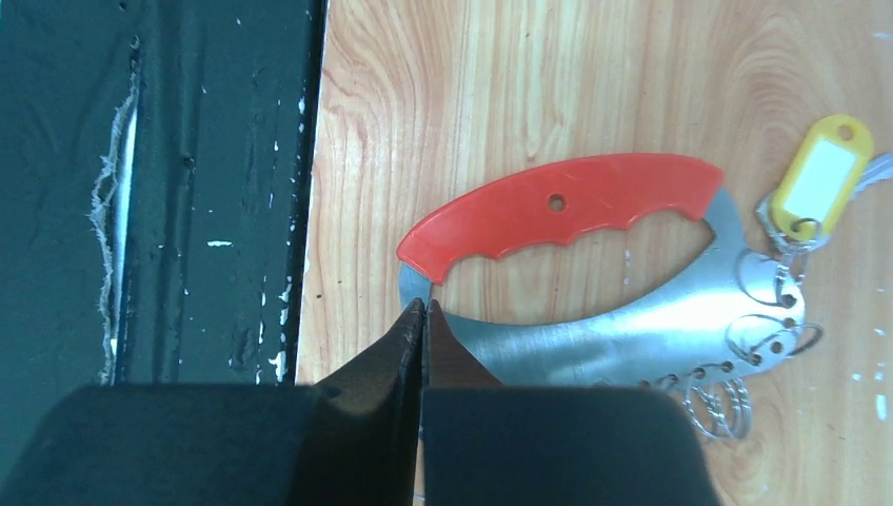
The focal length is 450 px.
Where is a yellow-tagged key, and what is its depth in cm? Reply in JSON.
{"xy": [816, 187], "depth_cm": 16.0}
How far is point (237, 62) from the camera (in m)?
0.169
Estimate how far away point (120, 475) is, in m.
0.030
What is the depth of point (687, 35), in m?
0.165
